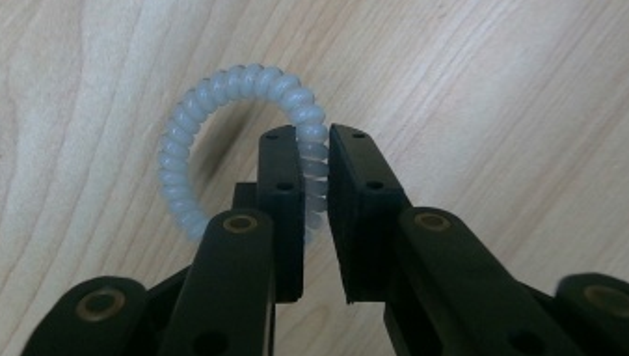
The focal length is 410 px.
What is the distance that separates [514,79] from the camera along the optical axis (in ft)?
0.450

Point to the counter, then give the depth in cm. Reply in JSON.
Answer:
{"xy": [495, 66], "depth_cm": 13.6}

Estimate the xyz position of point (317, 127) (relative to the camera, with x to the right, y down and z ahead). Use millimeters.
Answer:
(0, -13, 100)

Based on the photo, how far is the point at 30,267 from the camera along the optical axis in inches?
5.24

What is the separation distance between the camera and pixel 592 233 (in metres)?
0.147

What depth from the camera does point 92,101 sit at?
4.99 inches

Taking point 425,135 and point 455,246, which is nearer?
point 455,246

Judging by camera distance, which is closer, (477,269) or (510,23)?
(477,269)

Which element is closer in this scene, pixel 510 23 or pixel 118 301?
pixel 118 301

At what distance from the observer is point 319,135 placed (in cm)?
10.2

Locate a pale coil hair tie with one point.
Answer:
[239,144]

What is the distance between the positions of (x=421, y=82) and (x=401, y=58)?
0.010 m

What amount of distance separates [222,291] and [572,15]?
14.2 centimetres

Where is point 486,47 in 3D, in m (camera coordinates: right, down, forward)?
(0.056, -0.043, 0.135)

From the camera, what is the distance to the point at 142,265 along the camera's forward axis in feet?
0.446

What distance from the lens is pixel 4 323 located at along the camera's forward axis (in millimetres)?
135

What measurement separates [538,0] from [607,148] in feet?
0.180

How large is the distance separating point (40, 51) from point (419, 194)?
13.4cm

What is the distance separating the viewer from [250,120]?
0.433 ft
